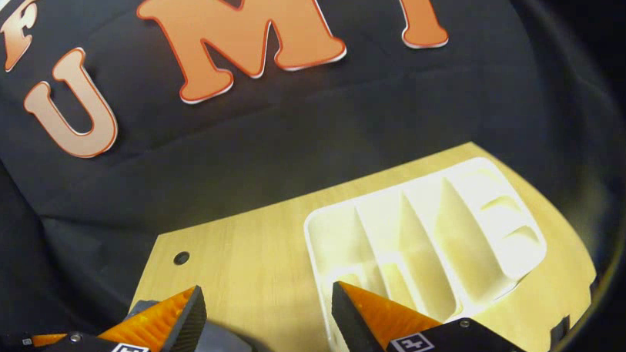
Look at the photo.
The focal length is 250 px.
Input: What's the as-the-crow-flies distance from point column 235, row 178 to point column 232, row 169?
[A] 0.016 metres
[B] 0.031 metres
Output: B
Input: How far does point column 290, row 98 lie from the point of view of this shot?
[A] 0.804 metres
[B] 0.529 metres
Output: B
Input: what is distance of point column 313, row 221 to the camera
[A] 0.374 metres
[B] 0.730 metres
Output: A
